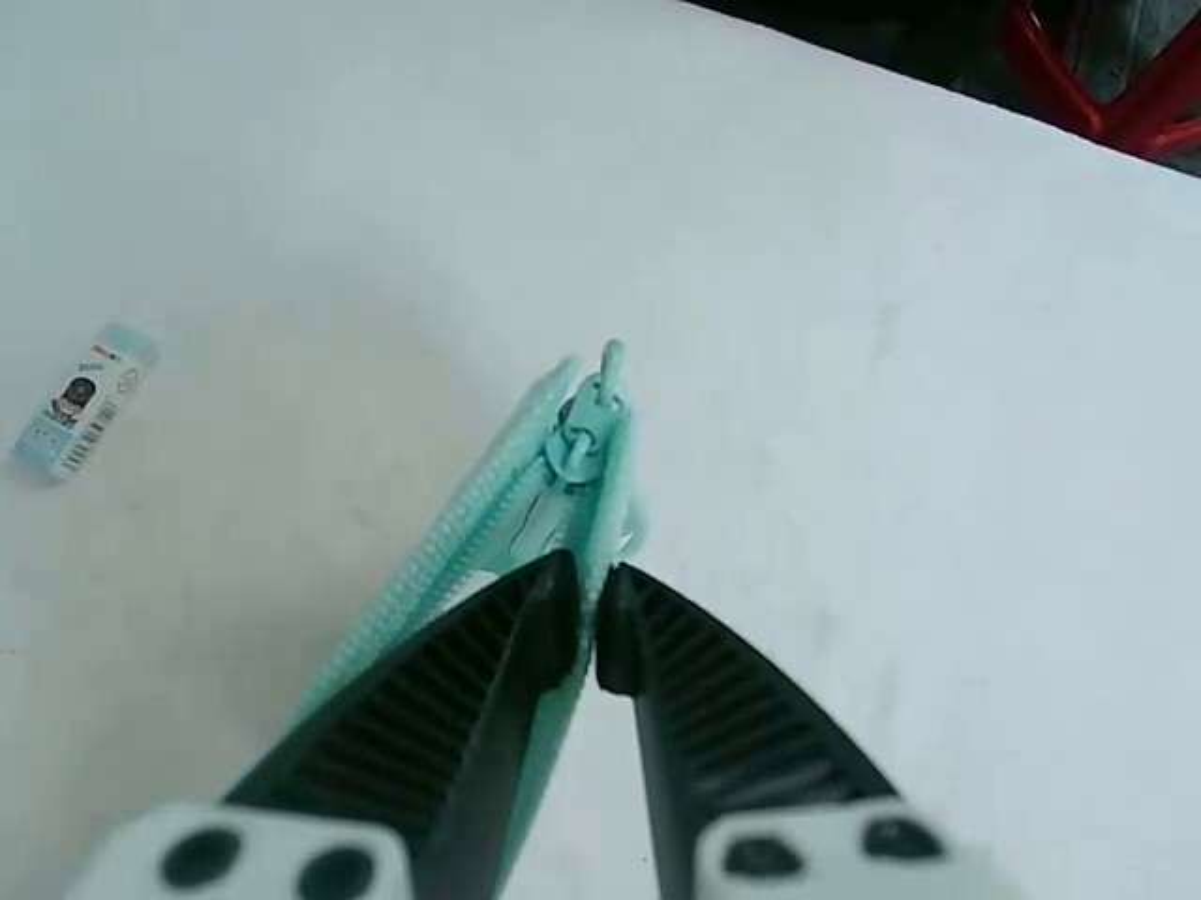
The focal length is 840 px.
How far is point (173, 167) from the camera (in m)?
0.307
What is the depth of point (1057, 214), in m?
0.357
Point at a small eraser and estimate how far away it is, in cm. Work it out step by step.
Pixel: (64, 430)
Edge pixels: (35, 469), (138, 333)
Size in the image = √((138 - 35)² + (469 - 333)²) = 171 px
Actual size ≈ 5.5 cm
Distance = focal length · actual size / size in the image = 840 · 5.5 / 171 = 27.0 cm
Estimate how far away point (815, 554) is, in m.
0.322
